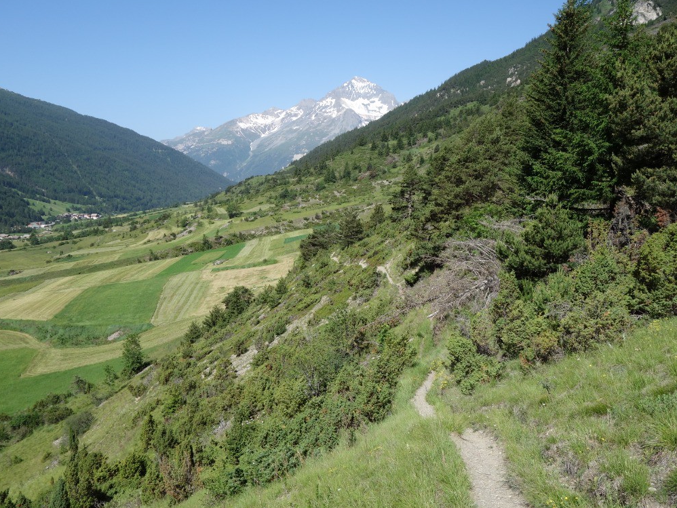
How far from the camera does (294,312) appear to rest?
36.4 m

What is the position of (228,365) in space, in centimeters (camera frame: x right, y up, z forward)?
(-1034, -1045, 3061)

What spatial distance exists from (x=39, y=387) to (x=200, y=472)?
1897 inches

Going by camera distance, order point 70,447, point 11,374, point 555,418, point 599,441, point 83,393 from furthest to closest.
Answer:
point 11,374
point 83,393
point 70,447
point 555,418
point 599,441

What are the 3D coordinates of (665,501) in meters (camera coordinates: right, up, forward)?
(3.96, -3.00, 3.94)

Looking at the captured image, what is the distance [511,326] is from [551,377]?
2.93 m

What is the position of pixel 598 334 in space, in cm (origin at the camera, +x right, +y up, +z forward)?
(715, -220, 892)

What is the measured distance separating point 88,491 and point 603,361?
20207 mm

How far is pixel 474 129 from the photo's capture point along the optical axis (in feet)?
177

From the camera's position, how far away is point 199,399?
83.6 ft

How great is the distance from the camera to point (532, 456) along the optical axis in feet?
18.7

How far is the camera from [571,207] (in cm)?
1826

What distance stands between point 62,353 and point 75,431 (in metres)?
32.2

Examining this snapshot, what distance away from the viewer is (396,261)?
115 feet

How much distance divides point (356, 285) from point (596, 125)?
22.3 m

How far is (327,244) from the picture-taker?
218ft

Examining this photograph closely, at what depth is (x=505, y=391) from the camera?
28.2 ft

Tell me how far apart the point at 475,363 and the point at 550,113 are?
17.7 m

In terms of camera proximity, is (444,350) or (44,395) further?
(44,395)

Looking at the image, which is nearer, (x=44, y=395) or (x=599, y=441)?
(x=599, y=441)

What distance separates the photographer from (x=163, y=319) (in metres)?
62.7

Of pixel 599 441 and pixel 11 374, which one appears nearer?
pixel 599 441

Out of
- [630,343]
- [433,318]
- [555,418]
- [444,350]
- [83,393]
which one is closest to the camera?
[555,418]
